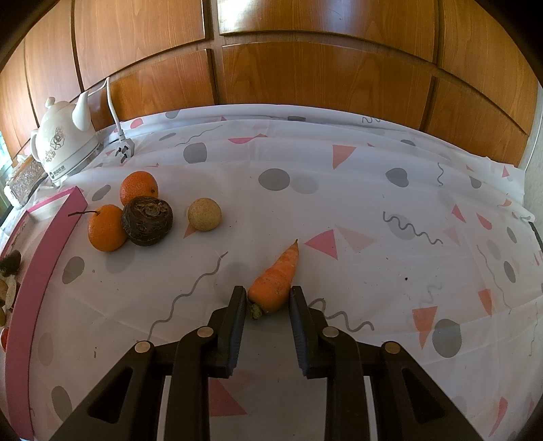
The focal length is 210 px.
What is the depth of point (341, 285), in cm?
12.6
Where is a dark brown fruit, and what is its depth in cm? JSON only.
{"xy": [148, 216], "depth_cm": 14.0}
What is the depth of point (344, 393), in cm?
4.6
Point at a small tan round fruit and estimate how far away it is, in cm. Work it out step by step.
Location: (204, 213)
Endpoints: (204, 197), (204, 230)
Apparent span = 230 - 197 = 33 px
Actual span: about 2.5 cm
Distance = focal length * actual span / apparent span = 210 * 2.5 / 33 = 15.9 cm
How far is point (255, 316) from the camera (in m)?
0.110
